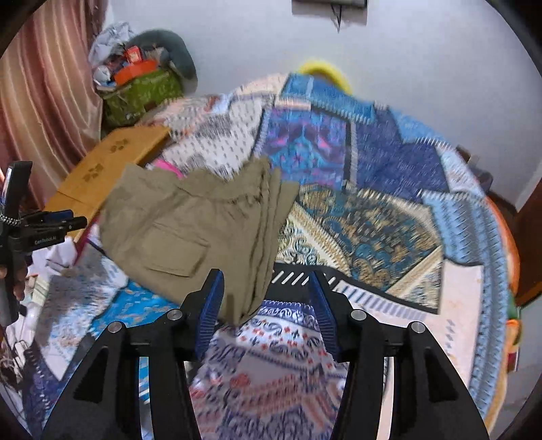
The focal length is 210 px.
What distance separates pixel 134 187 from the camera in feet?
1.044

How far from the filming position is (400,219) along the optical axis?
0.234 m

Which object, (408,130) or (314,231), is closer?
(314,231)

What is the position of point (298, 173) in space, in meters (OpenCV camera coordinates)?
(0.060, -0.091, 0.364)

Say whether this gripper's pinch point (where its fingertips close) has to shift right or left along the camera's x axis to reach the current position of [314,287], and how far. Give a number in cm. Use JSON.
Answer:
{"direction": "right", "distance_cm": 2.5}

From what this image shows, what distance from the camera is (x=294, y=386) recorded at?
124 millimetres

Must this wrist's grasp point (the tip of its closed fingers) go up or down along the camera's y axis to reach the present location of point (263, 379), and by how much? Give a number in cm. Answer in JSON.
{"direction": "down", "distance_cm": 8.4}

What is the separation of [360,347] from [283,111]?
477mm

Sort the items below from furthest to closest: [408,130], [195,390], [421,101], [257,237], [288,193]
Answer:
[421,101], [408,130], [288,193], [257,237], [195,390]

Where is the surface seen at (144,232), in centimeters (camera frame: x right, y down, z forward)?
(-16.8, 1.1, 25.6)

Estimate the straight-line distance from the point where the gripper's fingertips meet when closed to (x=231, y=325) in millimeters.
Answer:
60

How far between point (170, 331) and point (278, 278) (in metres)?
0.133

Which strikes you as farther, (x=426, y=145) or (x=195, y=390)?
(x=426, y=145)

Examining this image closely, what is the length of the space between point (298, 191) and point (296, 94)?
33.9 centimetres

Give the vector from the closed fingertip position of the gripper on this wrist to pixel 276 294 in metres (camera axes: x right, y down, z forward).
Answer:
(0.009, 0.025, 0.047)

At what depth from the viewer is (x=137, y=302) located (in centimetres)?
22.3

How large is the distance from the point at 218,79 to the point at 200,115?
75.2 cm

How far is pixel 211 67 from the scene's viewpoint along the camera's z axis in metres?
1.096

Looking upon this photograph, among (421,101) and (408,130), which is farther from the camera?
(421,101)

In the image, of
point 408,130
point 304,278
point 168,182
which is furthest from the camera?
point 408,130

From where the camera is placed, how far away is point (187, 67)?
106.0 cm

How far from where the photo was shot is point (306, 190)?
25.9cm

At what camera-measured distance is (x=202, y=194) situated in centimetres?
26.8

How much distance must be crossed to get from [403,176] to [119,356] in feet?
1.380

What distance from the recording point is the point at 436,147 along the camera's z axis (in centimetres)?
32.0

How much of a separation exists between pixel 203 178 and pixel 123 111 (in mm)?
1338

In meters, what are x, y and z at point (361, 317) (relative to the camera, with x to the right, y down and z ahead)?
(0.039, 0.037, 0.072)
